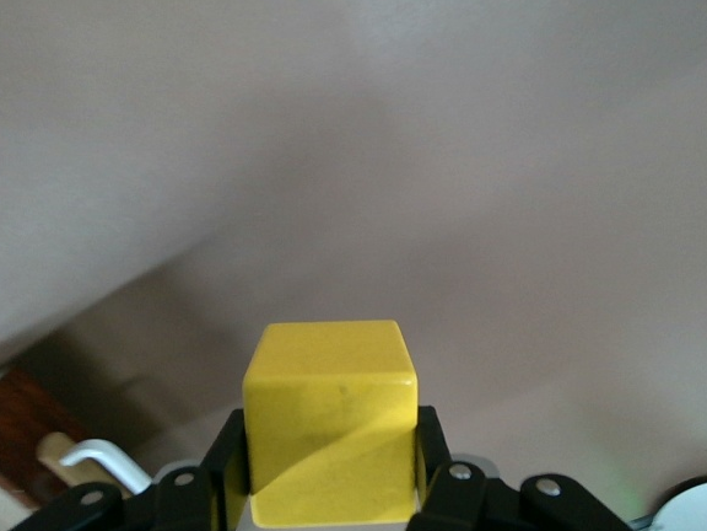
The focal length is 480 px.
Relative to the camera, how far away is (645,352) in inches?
20.15

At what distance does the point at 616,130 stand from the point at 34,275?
56.5 centimetres

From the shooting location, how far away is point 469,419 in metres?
0.550

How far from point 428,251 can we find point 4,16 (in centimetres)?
40.3

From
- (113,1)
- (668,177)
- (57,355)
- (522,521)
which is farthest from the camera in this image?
(57,355)

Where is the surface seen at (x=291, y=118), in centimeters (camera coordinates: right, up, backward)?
(-5.3, 12.7, -40.9)

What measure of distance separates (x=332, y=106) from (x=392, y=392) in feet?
1.052

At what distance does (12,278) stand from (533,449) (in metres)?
0.598

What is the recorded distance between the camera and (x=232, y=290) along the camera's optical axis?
479 mm

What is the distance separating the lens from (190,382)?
0.524 meters

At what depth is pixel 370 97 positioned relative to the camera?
1.317 ft

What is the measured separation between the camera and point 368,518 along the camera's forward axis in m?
0.142

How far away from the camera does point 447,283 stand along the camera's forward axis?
1.559ft

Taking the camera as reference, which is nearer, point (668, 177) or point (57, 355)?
point (668, 177)

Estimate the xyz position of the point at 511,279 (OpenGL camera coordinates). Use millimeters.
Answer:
(159, -14, -474)

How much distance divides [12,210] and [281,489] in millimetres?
437

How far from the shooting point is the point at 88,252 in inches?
18.13

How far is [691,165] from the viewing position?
0.425 metres

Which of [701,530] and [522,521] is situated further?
[701,530]

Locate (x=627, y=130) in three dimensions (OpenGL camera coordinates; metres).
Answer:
(0.245, 0.120, -0.413)

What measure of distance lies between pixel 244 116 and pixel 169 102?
0.208 ft

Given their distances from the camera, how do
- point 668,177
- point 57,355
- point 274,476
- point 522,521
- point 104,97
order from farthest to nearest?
1. point 57,355
2. point 668,177
3. point 104,97
4. point 274,476
5. point 522,521

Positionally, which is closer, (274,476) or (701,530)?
(274,476)
